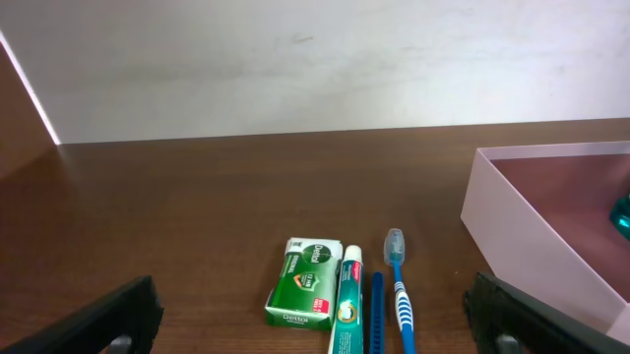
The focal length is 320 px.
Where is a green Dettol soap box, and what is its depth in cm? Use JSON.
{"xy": [302, 296], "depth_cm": 26.7}
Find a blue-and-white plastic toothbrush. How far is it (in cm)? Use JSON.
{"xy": [395, 241], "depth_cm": 32.5}
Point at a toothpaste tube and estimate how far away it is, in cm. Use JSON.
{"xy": [346, 337], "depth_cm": 24.8}
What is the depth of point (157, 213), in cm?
43.1
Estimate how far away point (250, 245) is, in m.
0.37
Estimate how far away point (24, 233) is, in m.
0.41
